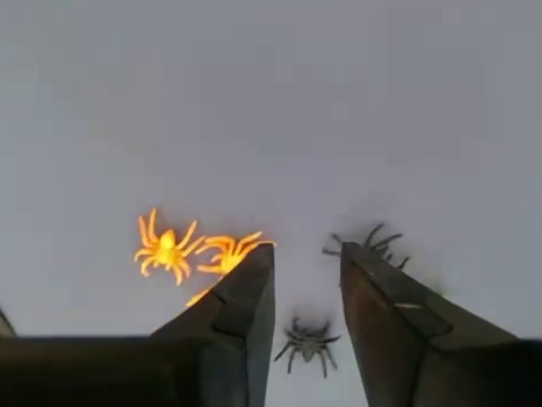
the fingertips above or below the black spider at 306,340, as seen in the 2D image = above
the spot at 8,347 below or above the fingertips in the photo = below
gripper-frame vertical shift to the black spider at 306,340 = 69 mm down
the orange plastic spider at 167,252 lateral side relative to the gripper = left
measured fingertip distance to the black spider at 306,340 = 85 mm
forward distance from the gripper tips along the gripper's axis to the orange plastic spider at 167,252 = 49 mm
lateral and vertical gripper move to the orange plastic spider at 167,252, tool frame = 57 mm to the left, then 23 mm down
